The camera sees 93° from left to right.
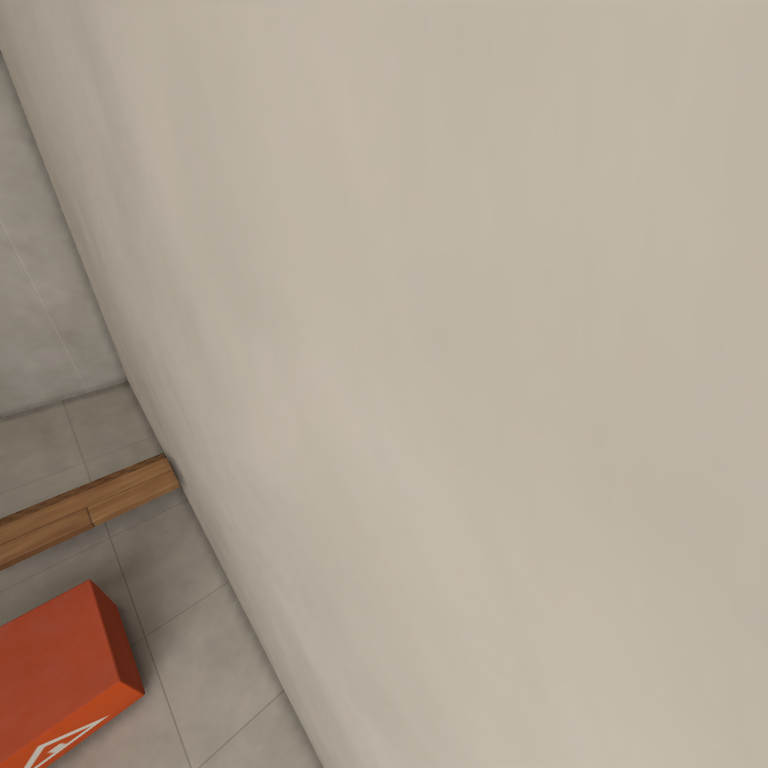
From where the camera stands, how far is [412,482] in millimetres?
184

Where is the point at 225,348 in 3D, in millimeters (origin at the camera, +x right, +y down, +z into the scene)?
(-155, -35, 354)

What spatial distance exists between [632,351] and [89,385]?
2.281 m

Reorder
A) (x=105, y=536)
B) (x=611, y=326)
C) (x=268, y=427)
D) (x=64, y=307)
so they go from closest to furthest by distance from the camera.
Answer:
1. (x=611, y=326)
2. (x=268, y=427)
3. (x=105, y=536)
4. (x=64, y=307)

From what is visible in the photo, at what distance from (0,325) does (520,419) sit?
6.670 feet

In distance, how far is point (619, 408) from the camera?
0.096 m

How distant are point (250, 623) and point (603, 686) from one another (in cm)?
145.0

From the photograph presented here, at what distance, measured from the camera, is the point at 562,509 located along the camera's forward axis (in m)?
0.121

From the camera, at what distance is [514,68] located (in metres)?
0.088

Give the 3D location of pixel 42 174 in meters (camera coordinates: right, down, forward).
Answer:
(-1.167, -0.716, 1.234)

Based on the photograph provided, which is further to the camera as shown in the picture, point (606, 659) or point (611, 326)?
point (606, 659)

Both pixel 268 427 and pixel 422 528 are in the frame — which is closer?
pixel 422 528

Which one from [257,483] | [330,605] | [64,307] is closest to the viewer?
[330,605]

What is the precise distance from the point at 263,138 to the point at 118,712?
153.3 cm

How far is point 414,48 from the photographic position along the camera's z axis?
0.105 m

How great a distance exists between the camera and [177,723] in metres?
1.057

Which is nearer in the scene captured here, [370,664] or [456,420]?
[456,420]

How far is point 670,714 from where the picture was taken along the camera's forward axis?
0.383ft

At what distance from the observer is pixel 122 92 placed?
12.77 inches

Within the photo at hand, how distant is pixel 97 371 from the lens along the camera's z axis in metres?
1.771

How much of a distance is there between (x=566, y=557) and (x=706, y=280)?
97 mm

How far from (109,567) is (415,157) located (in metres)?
1.711

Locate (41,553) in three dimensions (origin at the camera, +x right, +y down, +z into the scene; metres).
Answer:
(-1.222, 0.605, 1.288)
